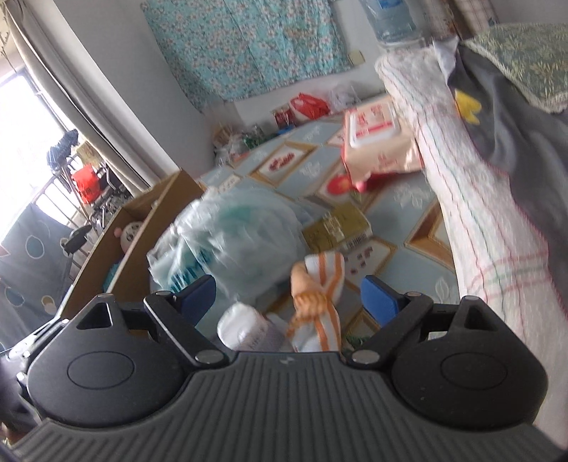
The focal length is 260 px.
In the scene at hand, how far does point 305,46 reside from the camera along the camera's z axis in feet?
4.825

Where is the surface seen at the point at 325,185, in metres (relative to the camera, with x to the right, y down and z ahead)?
(0.060, -0.053, 0.440)

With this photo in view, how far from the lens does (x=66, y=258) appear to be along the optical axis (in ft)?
5.958

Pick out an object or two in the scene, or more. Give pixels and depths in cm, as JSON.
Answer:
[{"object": "patterned floor mat", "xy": [405, 199], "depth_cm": 32.2}, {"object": "gold packet", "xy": [337, 227], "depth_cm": 31.7}]

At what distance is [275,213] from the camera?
13.13 inches

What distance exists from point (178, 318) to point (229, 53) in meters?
1.946

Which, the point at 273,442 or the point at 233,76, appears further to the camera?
the point at 233,76

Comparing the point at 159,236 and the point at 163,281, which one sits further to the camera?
the point at 159,236

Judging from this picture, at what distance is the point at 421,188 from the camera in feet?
1.043

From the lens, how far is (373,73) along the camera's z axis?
4.938 feet

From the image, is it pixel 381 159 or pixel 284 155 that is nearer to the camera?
pixel 381 159

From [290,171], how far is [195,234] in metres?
0.266

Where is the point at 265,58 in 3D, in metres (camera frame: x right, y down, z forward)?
(-0.158, -1.078, 1.571)

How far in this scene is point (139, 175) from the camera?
5.478 ft

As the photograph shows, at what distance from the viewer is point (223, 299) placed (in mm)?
286

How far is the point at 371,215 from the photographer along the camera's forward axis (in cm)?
33.8

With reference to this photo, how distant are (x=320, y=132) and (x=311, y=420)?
607mm

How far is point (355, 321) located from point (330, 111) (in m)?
1.669
